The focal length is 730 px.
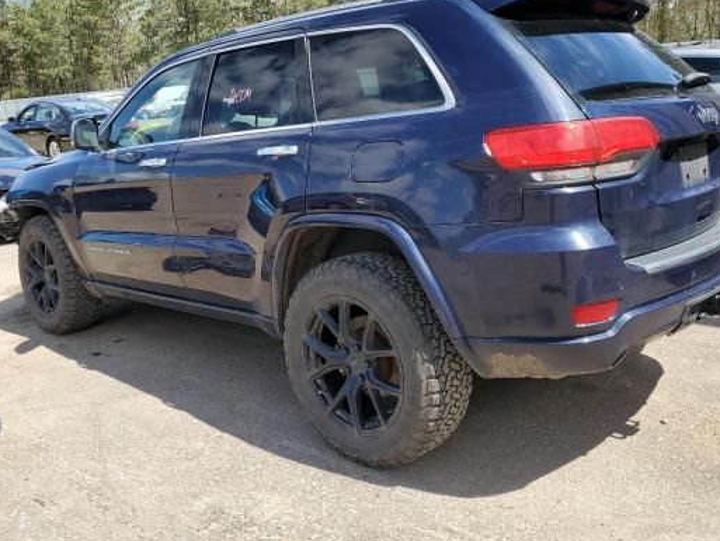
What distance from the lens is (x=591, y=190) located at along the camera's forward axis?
2.51m

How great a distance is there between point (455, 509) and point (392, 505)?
9.6 inches

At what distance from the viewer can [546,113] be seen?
251cm

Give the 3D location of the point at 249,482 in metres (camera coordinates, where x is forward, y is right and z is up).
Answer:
(3.11, -0.47, -0.90)

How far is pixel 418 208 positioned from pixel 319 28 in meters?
1.10

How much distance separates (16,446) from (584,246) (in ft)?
9.24

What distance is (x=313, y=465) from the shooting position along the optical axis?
3209 mm

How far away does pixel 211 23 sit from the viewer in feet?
140

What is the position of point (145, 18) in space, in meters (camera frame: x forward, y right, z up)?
(45.95, -13.87, 16.23)

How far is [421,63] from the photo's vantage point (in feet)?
9.35

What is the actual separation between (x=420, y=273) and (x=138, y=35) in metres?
53.2

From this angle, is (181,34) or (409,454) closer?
(409,454)

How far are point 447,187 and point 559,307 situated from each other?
57 cm

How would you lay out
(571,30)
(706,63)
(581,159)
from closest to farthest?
(581,159)
(571,30)
(706,63)

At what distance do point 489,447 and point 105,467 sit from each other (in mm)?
1730

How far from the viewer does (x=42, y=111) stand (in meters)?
18.2

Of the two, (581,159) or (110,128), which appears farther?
(110,128)

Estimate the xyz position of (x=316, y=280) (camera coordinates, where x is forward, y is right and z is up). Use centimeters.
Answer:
(314, -19, -4)

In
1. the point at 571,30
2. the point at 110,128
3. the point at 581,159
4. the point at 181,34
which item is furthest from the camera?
the point at 181,34

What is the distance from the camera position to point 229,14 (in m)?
42.7

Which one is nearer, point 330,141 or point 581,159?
point 581,159

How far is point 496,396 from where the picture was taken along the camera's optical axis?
146 inches

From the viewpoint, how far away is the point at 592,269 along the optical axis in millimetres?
2500
